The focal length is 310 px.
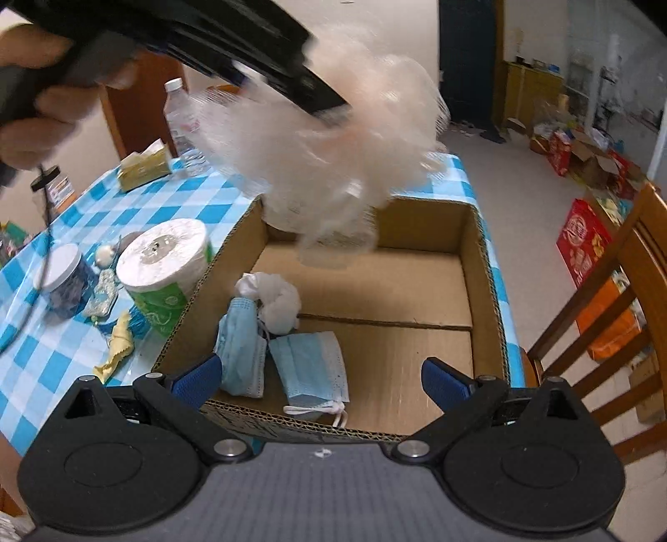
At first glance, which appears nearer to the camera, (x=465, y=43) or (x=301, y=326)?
(x=301, y=326)

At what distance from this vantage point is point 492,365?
20.4cm

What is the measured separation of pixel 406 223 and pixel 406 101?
0.21 meters

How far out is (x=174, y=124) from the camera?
50.5 centimetres

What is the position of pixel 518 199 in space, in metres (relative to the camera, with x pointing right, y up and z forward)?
(1.325, 0.590, 1.758)

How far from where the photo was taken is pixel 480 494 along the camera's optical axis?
43mm

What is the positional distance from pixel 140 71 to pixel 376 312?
8.040 feet

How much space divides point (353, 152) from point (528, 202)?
7.142ft

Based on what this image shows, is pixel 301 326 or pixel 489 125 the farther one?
pixel 489 125

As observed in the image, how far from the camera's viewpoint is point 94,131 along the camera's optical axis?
1129 mm

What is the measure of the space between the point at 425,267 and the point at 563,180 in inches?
106.47

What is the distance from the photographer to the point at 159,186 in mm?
591

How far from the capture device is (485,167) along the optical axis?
6.868 feet

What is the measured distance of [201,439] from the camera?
0.204ft

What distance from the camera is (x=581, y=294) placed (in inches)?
17.76

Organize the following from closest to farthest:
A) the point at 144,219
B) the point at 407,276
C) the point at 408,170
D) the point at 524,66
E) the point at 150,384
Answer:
1. the point at 150,384
2. the point at 408,170
3. the point at 407,276
4. the point at 144,219
5. the point at 524,66

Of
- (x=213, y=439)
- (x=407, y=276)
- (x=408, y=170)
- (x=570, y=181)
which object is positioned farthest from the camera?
(x=570, y=181)

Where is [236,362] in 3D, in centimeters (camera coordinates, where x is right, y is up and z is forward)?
(-7.1, -6.2, 23.9)

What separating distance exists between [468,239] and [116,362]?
0.41 m

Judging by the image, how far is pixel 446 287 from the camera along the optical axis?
0.31 m

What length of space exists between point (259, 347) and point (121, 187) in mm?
667

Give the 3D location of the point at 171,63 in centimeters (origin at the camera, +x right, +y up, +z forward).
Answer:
(-108.2, 157.9, 158.0)

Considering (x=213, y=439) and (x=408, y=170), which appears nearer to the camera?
(x=213, y=439)
